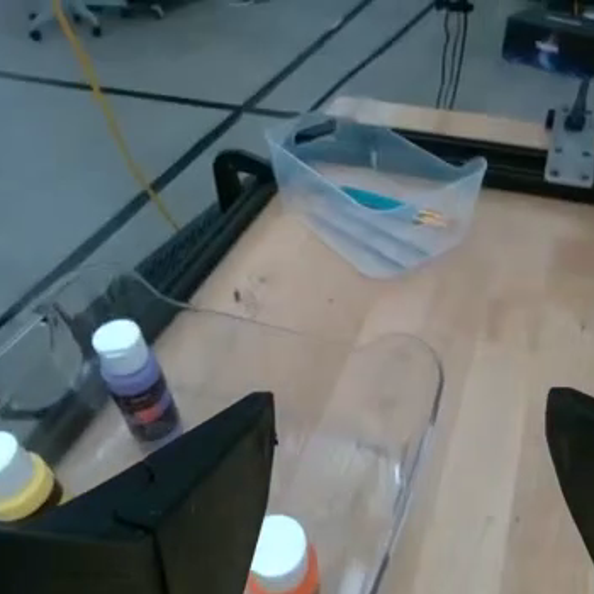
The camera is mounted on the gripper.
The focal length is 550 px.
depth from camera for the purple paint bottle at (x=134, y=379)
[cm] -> About 32.8 cm.
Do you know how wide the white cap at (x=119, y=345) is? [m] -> About 0.026 m.
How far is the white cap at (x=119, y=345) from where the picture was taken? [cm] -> About 31.7 cm.
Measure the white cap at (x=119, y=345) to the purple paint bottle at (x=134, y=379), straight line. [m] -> About 0.024 m.
